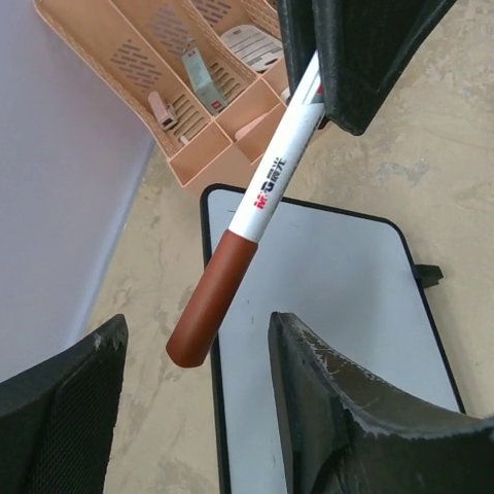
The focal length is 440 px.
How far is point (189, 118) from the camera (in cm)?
74.9
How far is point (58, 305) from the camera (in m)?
0.674
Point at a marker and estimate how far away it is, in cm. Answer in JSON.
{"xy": [203, 314], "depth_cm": 12.7}
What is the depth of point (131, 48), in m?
0.716
